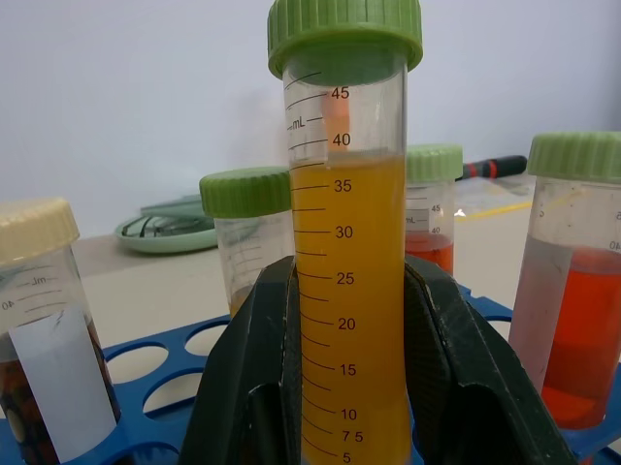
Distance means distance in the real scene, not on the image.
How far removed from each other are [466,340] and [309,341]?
37 millimetres

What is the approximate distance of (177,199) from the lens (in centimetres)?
58.1

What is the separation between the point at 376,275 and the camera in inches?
3.15

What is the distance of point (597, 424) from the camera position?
115mm

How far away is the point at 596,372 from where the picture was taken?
10.9 cm

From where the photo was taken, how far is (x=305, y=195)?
8.3 centimetres

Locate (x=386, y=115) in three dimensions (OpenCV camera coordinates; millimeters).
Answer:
(15, -24, 77)

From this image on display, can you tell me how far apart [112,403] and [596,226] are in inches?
6.25

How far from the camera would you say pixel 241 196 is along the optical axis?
0.124 meters

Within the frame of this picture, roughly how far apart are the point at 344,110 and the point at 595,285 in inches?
3.36

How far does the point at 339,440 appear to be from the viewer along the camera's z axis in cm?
8.7

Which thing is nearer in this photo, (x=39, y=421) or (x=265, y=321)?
(x=265, y=321)

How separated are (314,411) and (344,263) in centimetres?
3.7

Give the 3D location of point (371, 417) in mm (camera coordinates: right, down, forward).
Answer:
(13, 41, 85)

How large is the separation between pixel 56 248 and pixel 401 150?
9.9cm

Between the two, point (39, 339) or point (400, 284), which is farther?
point (39, 339)

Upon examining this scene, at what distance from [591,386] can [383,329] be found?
0.248 feet

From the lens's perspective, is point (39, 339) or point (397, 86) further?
point (39, 339)

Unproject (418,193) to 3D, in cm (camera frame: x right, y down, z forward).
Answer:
(4.3, -1.6, 15.6)

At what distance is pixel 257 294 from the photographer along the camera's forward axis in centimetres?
7.7

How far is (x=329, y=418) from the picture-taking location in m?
0.087
